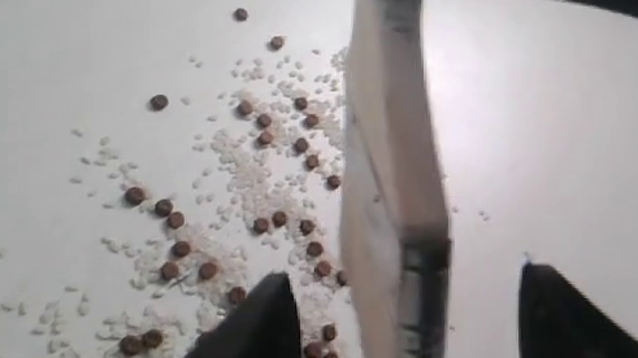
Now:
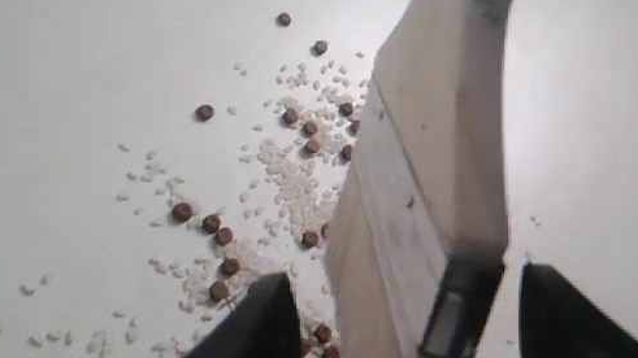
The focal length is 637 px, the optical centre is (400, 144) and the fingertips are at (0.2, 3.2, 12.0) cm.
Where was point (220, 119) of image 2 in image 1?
[174, 109]
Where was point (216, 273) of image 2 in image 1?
[167, 254]
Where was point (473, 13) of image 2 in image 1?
[386, 29]
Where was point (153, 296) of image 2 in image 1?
[105, 273]
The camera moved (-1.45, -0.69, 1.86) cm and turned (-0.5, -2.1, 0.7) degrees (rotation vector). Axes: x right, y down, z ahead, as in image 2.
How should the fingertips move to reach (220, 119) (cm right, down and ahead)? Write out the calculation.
In image 1: (174, 109)
Lens distortion: small, but there's too little parallax to triangulate reliably
Estimated depth ~ 30.8 cm
Right of the camera = (x - centre x) * depth / focal length = (220 - 400) * 30.8 / 637 = -8.7 cm
Down from the camera = (y - centre y) * depth / focal length = (119 - 144) * 30.8 / 637 = -1.2 cm
Offset = (right, down, depth) - fingertips = (-8.7, -1.2, 30.8) - (0.2, 3.2, 12.0) = (-8.9, -4.4, 18.8) cm
Between the fingers? no
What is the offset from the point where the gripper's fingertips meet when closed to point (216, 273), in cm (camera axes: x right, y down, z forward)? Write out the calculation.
In image 1: (167, 254)
Lens distortion: small
Corrected for the turn = (167, 254) rotated by (0.5, 2.1, -0.7) degrees = (195, 250)
Disparity in y = 250 - 273 = -23 px
Pixels from centre = 250 - 144 = 106 px
Depth = (focal length * move down - pixels from centre * move ahead) / disparity = (637 * (-0.69) - 106 * 1.86) / (-23) = (-439.53 - 197.16) / (-23) = -636.69 / (-23) = 27.7 cm
Right of the camera = (x - centre x) * depth / focal length = (216 - 400) * 27.7 / 637 = -8.0 cm
Down from the camera = (y - centre y) * depth / focal length = (273 - 144) * 27.7 / 637 = 5.6 cm
Offset = (right, down, depth) - fingertips = (-8.0, 5.6, 27.7) - (0.2, 3.2, 12.0) = (-8.2, 2.4, 15.7) cm
Between the fingers? no
